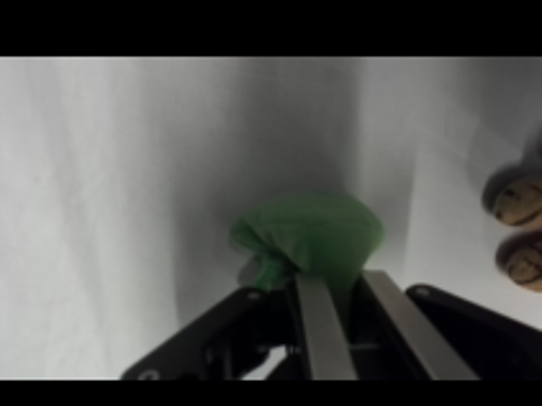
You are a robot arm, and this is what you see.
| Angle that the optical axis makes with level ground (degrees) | 77° |
